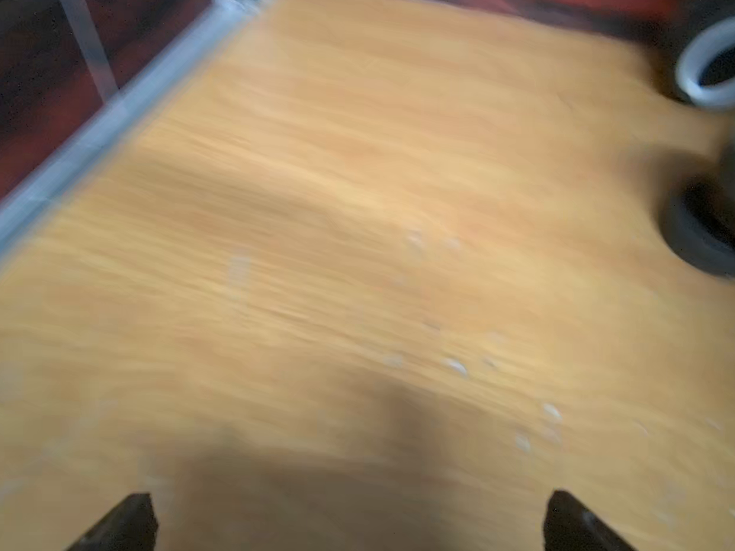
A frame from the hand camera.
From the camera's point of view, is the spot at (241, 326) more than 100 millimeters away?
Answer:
yes
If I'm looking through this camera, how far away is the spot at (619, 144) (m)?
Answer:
0.265 meters
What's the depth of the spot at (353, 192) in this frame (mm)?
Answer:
213 millimeters
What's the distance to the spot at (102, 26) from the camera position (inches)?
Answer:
10.3 inches
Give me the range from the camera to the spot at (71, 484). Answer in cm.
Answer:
11.9 centimeters
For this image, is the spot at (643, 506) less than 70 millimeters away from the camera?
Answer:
no
